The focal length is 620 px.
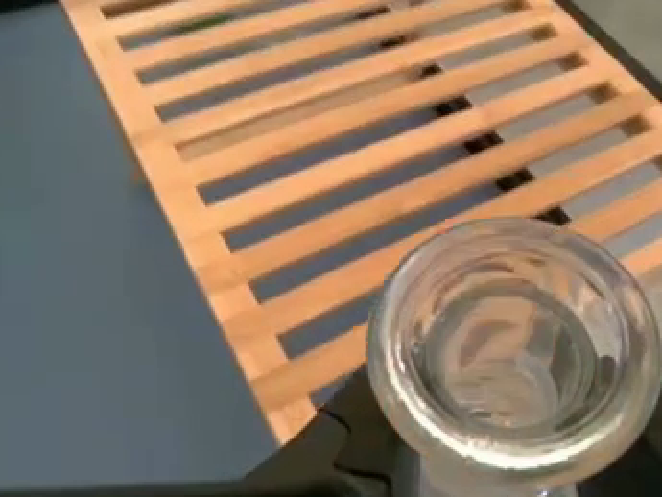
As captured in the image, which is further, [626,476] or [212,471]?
[212,471]

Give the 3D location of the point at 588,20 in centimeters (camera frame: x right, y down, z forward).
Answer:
(80.4, -71.8, 187.2)

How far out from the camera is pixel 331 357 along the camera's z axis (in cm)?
23.9

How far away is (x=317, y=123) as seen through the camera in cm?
30.3

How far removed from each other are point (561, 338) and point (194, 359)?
0.361m

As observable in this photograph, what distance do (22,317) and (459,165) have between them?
311 mm

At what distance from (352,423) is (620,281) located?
4.1 cm

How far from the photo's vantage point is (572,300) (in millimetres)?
84

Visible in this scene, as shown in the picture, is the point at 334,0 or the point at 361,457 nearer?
the point at 361,457

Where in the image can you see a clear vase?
(511, 359)

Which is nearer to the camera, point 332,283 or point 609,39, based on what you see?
point 332,283

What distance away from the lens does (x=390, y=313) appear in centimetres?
8.4

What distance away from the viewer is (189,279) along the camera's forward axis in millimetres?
454

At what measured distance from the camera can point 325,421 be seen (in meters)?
0.075

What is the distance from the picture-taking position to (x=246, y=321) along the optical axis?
24.7cm

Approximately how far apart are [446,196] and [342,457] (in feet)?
0.748

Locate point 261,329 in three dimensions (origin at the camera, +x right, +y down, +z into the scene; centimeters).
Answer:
(-2.5, 3.1, 24.6)

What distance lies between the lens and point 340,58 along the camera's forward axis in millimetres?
339
